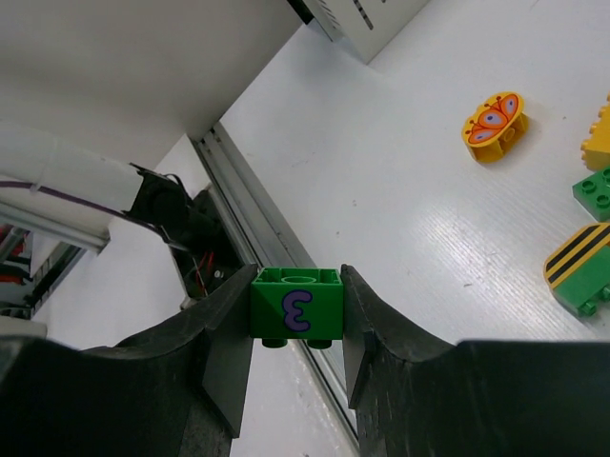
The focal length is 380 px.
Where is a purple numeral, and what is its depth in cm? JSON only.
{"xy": [289, 302], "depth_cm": 12.3}
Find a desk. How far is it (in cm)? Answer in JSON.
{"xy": [400, 172], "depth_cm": 42.4}
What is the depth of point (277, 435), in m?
0.380
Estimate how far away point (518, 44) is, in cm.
39.9
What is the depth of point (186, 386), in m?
0.068
